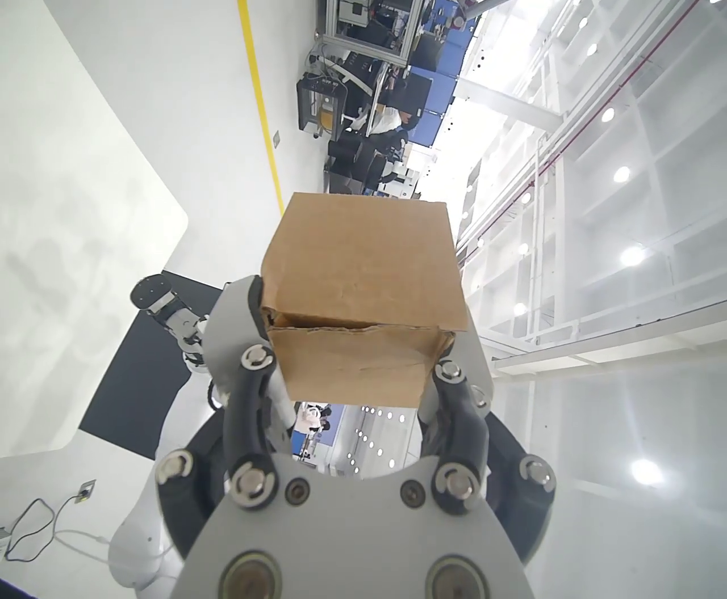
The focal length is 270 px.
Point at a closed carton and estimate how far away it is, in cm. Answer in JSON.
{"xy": [363, 273], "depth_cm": 10.5}
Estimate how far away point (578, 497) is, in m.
4.638
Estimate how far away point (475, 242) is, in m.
8.577
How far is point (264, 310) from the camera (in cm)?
9.7
